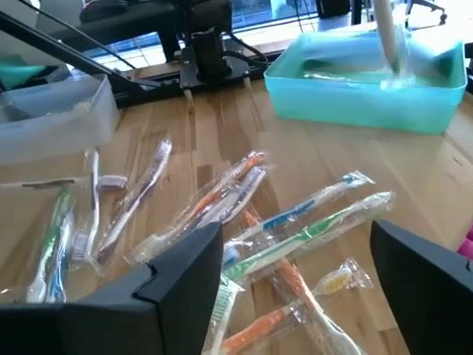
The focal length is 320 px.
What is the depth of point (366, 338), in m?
0.23
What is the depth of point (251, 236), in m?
0.31
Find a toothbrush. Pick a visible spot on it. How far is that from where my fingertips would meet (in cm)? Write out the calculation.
Where the fingertips would meet: pixel (303, 230), depth ~ 10.9 cm
Toothbrush: pixel (321, 231), depth ~ 29.9 cm
Forward = object depth - fingertip depth = 29.9 - 10.9 = 19.0 cm
Right of the fingertips ~ 3.5 cm
Down from the fingertips ~ 3.3 cm
Distance = sqrt(forward**2 + right**2 + down**2) = sqrt(19.0**2 + 3.5**2 + 3.3**2) = 19.6 cm
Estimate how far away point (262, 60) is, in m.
0.60
